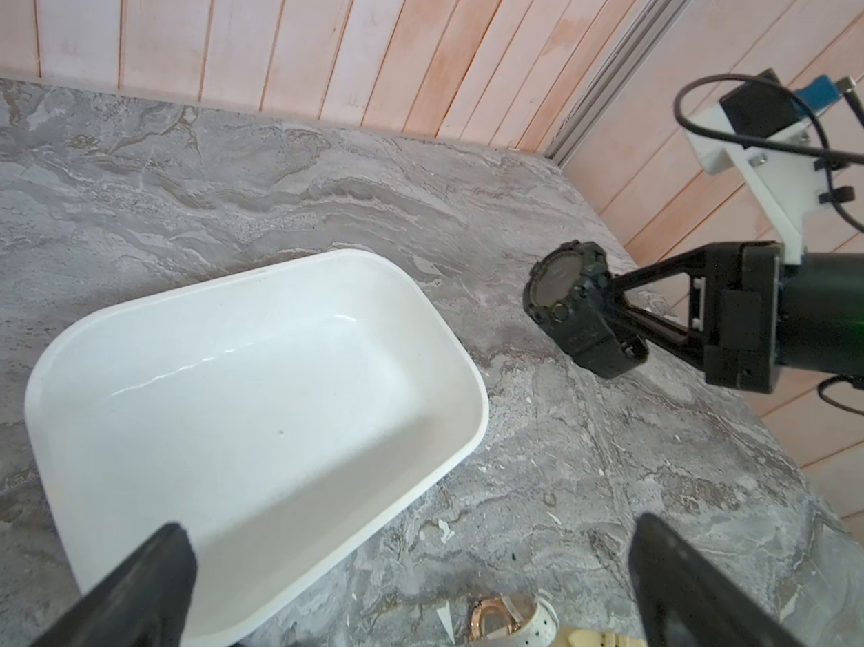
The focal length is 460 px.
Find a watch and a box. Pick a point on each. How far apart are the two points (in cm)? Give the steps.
Watch: at (571, 302), depth ≈ 26.1 cm
Box: at (248, 390), depth ≈ 30.9 cm
Offset in the image plane ≈ 20.7 cm
Depth offset = 30.9 - 26.1 = 4.8 cm
Straight-line distance = √(offset in the image plane² + depth offset²) = √(20.7² + 4.8²) = 21.2 cm
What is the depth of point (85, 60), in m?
0.426
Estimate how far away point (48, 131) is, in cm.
37.5
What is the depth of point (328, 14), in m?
0.497
